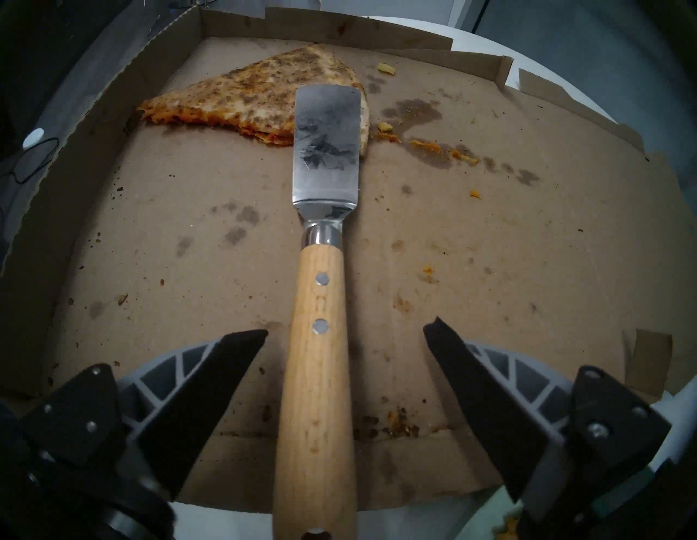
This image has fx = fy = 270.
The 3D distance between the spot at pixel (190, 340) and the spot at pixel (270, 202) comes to ten centimetres.
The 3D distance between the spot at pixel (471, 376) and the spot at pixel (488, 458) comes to nine centimetres.
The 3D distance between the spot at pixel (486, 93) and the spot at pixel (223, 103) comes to thirty-two centimetres.
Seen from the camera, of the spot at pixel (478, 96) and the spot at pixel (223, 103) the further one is the spot at pixel (478, 96).
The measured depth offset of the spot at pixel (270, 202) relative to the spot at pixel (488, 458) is five centimetres.
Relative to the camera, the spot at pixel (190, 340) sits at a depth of thirteen centimetres.
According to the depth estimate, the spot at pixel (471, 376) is eight centimetres from the camera.
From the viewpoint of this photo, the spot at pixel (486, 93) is thirty-two centimetres away.
